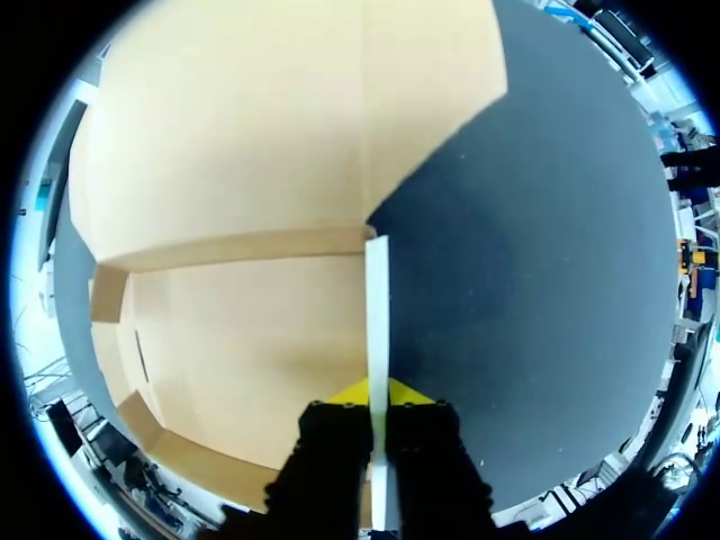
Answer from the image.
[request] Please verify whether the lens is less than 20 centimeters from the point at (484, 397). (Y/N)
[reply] Y
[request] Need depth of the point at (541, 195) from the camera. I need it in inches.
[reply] Its depth is about 4.0 inches.
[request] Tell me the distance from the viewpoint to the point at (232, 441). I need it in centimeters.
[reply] 10.9 centimeters.
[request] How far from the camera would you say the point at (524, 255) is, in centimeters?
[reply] I'd estimate 10.5 centimeters.
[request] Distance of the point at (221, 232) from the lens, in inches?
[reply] 3.8 inches or so.
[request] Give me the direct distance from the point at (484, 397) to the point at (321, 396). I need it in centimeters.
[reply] I get 8.7 centimeters.
